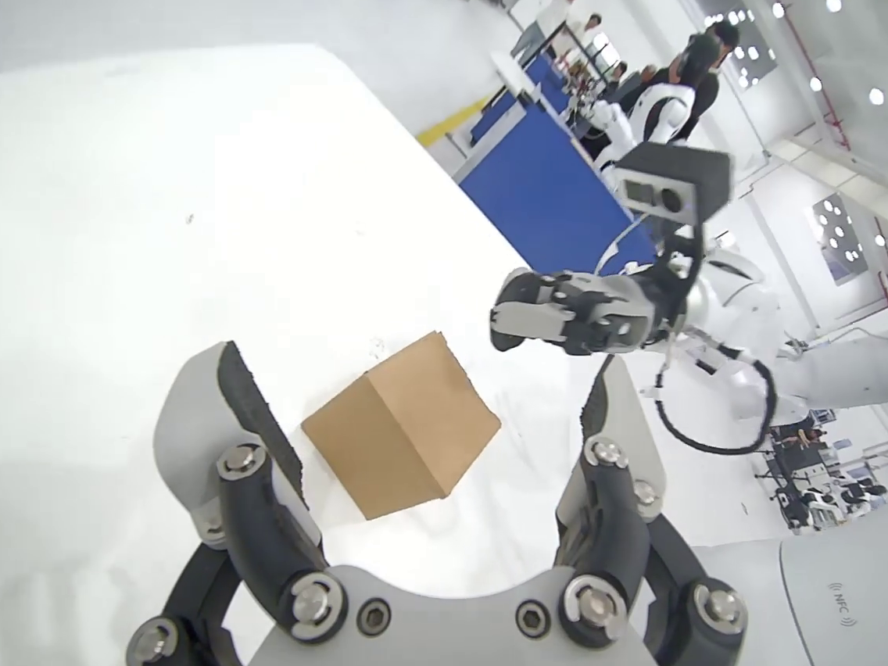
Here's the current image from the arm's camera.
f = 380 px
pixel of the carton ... (x=402, y=434)
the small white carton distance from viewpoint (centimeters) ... Not in this picture
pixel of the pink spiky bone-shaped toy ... No pink spiky bone-shaped toy in view
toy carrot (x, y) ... Not found
